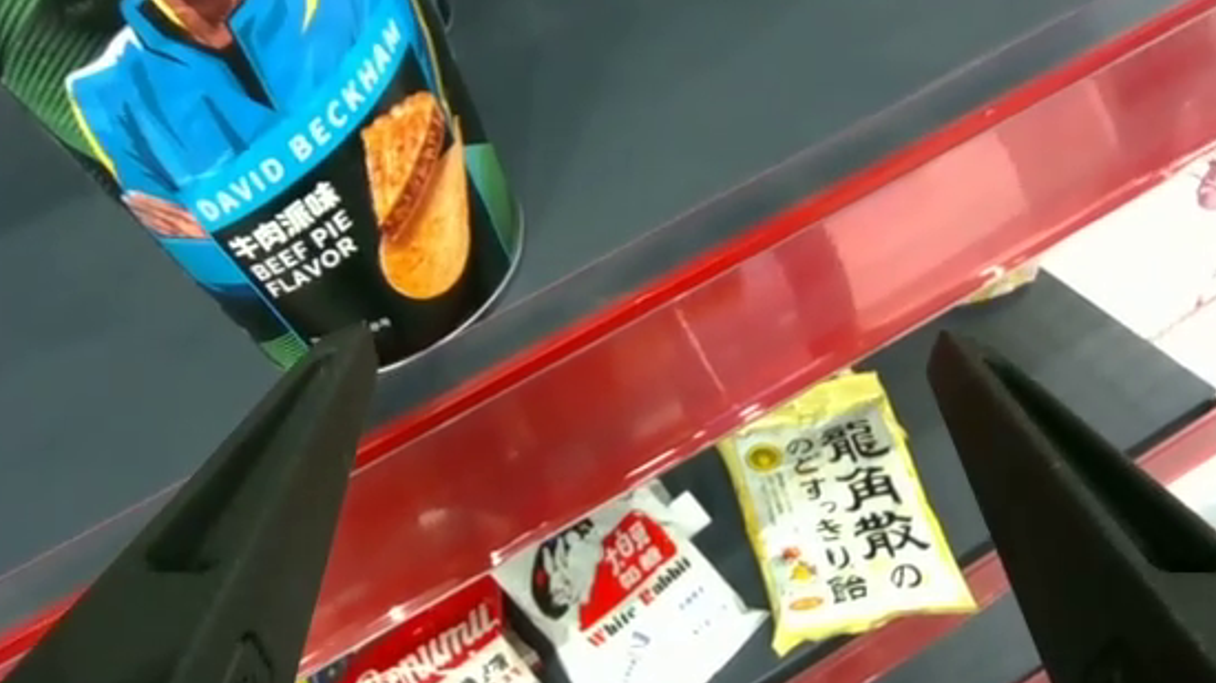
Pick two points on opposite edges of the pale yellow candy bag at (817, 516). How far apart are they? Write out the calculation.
Actual span: about 12.6 cm
Edge pixels: (748, 535), (921, 488)
Span in the image = sqrt((921 - 748)^2 + (535 - 488)^2) = 179 px
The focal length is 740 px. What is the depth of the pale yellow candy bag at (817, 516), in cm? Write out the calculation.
Distance from the camera = focal length * actual span / span in the image = 740 * 12.6 / 179 = 52.1 cm
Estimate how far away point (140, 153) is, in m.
0.108
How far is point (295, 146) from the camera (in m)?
0.110
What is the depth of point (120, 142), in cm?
10.7
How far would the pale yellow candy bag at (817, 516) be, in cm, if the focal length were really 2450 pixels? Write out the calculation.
Distance from the camera = focal length * actual span / span in the image = 2450 * 12.6 / 179 = 172.5 cm
